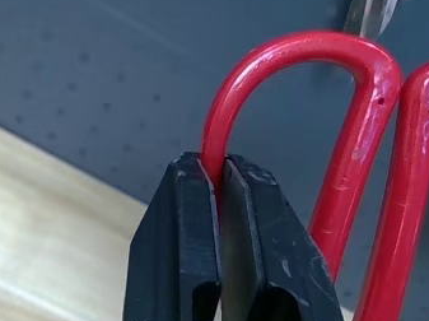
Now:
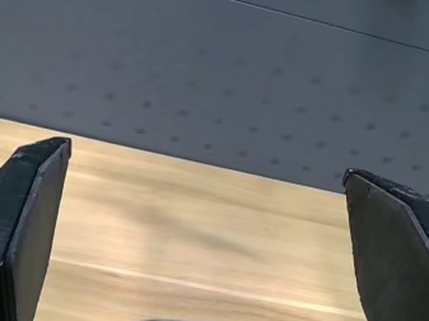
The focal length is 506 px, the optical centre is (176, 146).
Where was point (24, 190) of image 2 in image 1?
on the gripper
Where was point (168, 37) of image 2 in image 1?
[89, 54]
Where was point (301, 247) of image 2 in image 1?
hidden
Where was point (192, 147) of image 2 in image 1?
[98, 166]
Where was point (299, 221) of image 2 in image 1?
hidden
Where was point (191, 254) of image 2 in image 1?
[55, 273]
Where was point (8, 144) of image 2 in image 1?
out of view
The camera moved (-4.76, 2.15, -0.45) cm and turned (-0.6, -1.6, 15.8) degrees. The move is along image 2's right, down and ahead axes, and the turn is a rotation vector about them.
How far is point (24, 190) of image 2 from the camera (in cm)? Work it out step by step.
Match in image 1: it moves with the camera, so can't triangulate
Estimated depth ≈ 9.5 cm
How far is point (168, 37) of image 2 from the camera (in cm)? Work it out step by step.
Match in image 1: (89, 54)
Lens distortion: small
With the camera's turn undone = (89, 54) rotated by (0.6, 1.6, -15.8) degrees = (81, 74)
Parallax in x = 81 - 168 = -87 px
Pixels from centre = 81 - 176 = -95 px
Depth = (focal length · move right - pixels from centre · move ahead) / parallax = (506 · (-4.76) - (-95) · (-0.45)) / (-87) = (-2408.56 - 42.75) / (-87) = -2451.31 / (-87) = 28.2 cm
